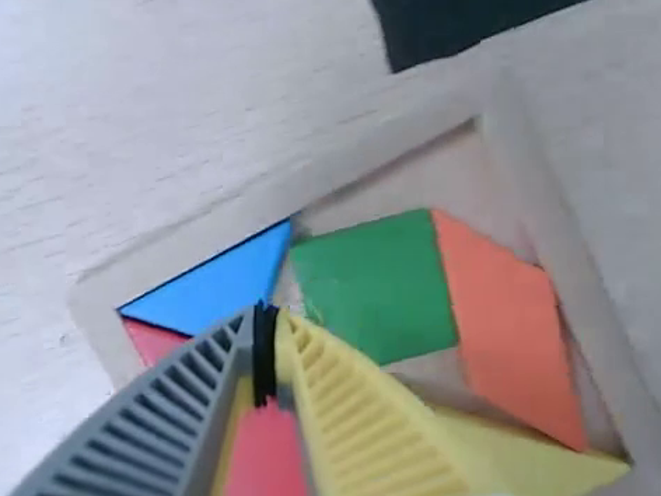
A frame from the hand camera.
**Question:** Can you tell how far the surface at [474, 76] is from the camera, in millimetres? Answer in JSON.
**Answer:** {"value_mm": 159}

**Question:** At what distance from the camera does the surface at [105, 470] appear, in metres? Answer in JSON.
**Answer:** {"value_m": 0.083}

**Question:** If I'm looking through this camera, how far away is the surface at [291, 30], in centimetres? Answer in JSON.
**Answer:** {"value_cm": 15.3}

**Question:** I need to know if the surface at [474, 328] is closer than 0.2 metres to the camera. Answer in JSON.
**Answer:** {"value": true}

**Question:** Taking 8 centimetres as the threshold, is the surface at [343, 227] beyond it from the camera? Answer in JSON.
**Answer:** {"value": true}

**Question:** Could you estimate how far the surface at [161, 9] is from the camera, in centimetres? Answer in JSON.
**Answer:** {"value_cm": 15.1}

